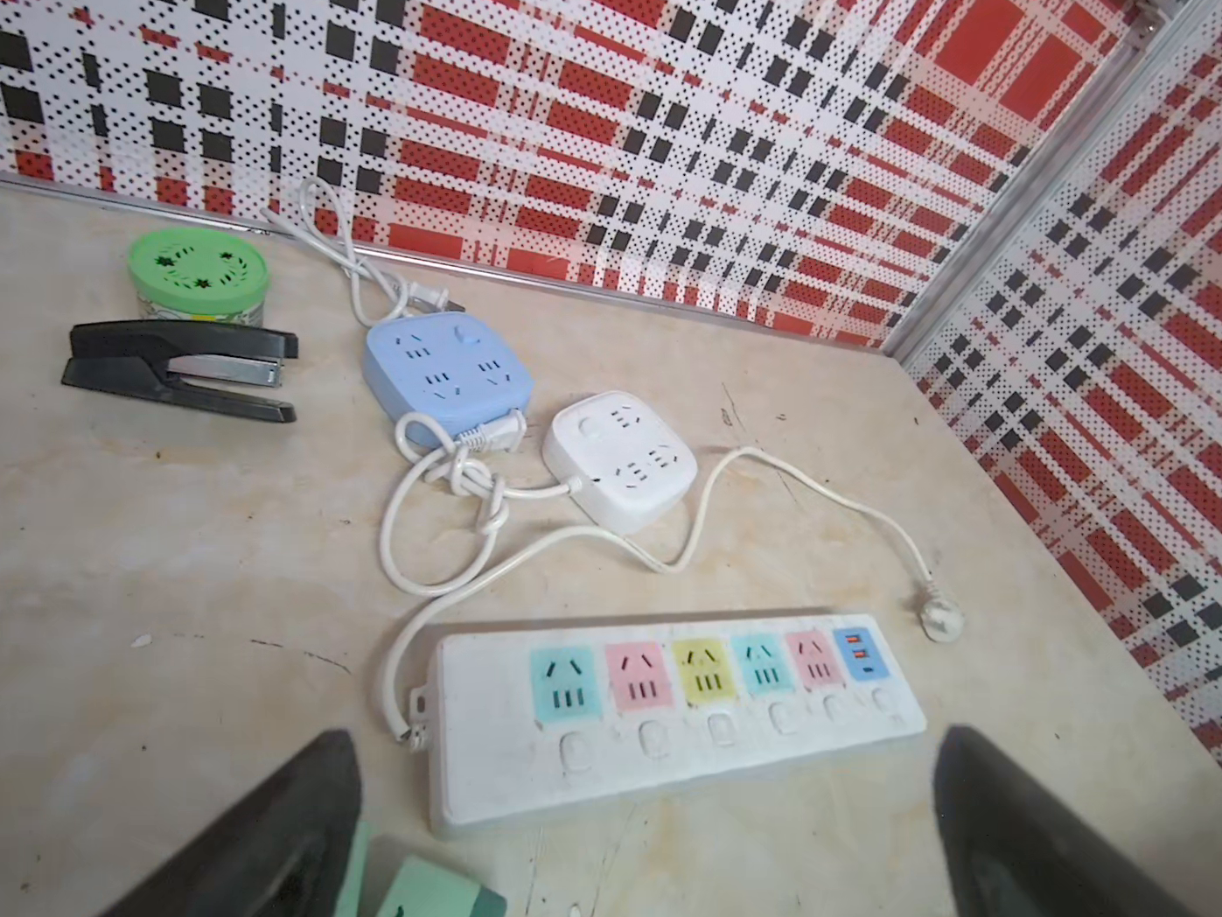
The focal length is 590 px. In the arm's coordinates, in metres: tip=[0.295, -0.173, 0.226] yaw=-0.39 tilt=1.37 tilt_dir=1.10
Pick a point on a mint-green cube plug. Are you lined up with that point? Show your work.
Mint-green cube plug: pixel (431, 910)
Where the gripper would land, going straight down: below the image
Error right in the image ≈ -0.007 m
Error up in the image ≈ 0.025 m
Image right, in the arm's axes = (cos(yaw), sin(yaw)) = (cos(-0.39), sin(-0.39)) = (0.925, -0.380)
Image up, in the arm's axes = (-sin(yaw), cos(yaw)) = (0.380, 0.925)
Move = error right · image right + error up · image up = -0.007 · (0.925, -0.380) + 0.025 · (0.380, 0.925) = (0.003, 0.026) m
New position = tip + move = (0.295, -0.173) + (0.003, 0.026) = (0.298, -0.147) m
Distance to move = √(0.003² + 0.026²) = 0.026 m
Lined up (within 0.02 m)? 0.026 ≥ 0.02, so no
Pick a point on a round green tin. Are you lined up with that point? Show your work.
Round green tin: pixel (199, 274)
Where the gripper would land, going straight down: below the image
Error right in the image ≈ -0.220 m
Error up in the image ≈ 0.287 m
Image right, in the arm's axes = (cos(yaw), sin(yaw)) = (cos(-0.39), sin(-0.39)) = (0.925, -0.380)
Image up, in the arm's axes = (-sin(yaw), cos(yaw)) = (0.380, 0.925)
Move = error right · image right + error up · image up = -0.220 · (0.925, -0.380) + 0.287 · (0.380, 0.925) = (-0.094, 0.349) m
New position = tip + move = (0.295, -0.173) + (-0.094, 0.349) = (0.201, 0.176) m
Distance to move = √((-0.094)² + 0.349²) = 0.361 m
Lined up (within 0.02 m)? 0.361 ≥ 0.02, so no
